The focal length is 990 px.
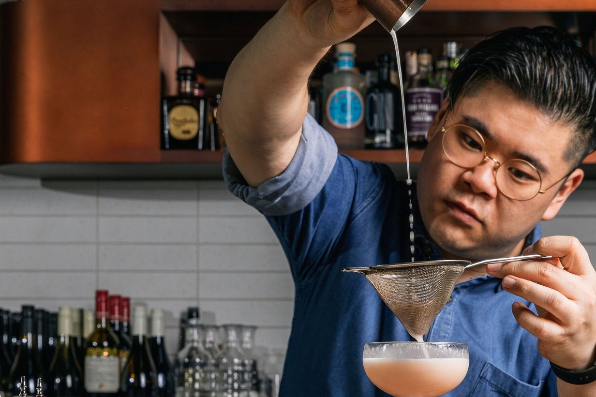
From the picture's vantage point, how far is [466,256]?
1559mm

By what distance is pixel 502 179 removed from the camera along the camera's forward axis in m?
1.52

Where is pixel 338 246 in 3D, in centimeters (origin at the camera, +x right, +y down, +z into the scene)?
(7, 8, 163)

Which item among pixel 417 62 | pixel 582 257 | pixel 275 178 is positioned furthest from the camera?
pixel 417 62

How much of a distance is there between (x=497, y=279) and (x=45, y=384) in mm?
1800

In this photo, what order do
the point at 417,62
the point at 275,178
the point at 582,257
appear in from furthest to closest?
the point at 417,62 → the point at 275,178 → the point at 582,257

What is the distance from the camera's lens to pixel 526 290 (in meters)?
1.13

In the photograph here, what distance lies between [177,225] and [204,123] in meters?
0.47

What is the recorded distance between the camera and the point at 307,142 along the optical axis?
145 cm

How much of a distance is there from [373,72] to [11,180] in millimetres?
1247

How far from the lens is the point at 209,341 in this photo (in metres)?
2.97

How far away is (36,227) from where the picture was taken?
3.27 metres

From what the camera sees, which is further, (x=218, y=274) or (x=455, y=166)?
(x=218, y=274)

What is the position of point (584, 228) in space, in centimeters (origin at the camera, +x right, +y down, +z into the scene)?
(91, 10, 311)

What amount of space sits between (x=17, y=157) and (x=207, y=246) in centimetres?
66

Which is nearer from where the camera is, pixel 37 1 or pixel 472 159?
pixel 472 159

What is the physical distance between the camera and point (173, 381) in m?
3.10

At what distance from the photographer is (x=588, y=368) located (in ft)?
3.97

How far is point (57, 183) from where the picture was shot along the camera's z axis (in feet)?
10.7

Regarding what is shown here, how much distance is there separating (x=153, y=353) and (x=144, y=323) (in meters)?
0.17

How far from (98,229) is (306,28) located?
7.02 ft

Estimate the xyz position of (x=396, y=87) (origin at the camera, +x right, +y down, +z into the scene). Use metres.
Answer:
(0.29, -0.32, 2.90)
